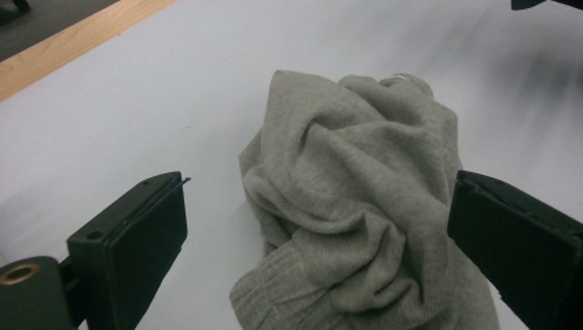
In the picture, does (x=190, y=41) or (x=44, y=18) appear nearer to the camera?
(x=190, y=41)

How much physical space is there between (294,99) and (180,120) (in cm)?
16.8

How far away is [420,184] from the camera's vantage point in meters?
0.126

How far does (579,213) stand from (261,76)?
31.0cm

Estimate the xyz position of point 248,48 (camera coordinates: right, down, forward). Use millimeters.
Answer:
(-50, -134, 343)

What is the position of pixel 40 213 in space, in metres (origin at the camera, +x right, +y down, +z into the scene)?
(-0.205, 0.040, 0.242)

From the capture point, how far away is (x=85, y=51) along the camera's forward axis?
1.213 ft

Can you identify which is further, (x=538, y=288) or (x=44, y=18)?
(x=44, y=18)

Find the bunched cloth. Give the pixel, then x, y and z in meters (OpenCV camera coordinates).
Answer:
(358, 206), at (0.029, 0.018, 0.129)

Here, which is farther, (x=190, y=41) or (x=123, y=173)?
(x=190, y=41)

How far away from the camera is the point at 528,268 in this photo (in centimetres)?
6.7

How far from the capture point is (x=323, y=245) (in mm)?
134

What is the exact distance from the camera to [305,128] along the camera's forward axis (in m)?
0.143

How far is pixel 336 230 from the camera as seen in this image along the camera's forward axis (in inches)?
5.04

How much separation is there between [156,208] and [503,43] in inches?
16.74

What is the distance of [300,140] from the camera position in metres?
0.141

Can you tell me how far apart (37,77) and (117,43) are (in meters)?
0.102

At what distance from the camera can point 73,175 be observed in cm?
26.0
